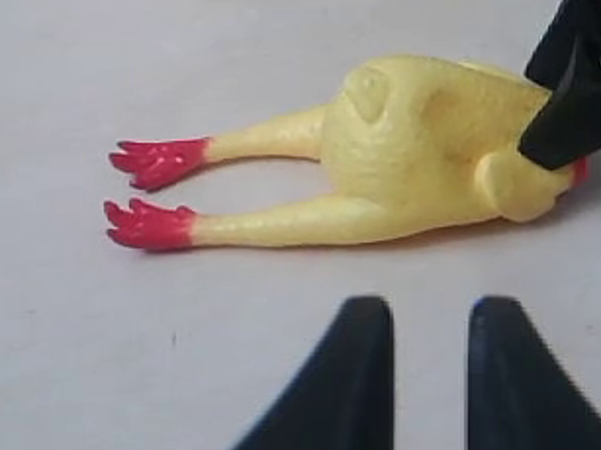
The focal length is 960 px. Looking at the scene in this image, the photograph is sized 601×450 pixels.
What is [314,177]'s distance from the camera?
49.2cm

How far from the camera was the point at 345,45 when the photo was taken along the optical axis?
1.813 feet

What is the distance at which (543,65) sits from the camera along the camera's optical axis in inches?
17.45

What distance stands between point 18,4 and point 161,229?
199 mm

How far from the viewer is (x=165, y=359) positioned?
0.431 m

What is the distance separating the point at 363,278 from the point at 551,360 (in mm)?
357

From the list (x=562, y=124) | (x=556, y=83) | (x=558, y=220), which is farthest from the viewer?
(x=558, y=220)

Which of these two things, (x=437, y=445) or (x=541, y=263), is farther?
(x=541, y=263)

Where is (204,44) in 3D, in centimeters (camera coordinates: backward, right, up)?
(-55.4, -5.5, 10.3)

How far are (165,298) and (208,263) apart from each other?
0.025 m

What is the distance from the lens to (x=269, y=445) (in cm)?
8.6

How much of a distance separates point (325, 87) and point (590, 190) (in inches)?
6.10

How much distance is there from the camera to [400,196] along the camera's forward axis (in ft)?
1.432

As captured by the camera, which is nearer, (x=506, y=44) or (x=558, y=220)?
(x=558, y=220)

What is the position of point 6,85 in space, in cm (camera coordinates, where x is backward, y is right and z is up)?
(-53.3, -15.4, 7.5)

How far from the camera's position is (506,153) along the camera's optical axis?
0.438m

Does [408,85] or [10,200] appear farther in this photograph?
[10,200]

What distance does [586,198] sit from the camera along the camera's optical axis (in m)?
0.481

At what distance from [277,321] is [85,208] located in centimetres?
11.3

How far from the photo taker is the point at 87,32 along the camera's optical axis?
22.02 inches

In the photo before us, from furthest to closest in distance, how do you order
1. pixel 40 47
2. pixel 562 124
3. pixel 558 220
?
pixel 40 47 > pixel 558 220 > pixel 562 124

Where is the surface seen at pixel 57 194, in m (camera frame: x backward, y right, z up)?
(-0.487, -0.116, 0.016)

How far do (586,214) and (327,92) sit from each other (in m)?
0.155
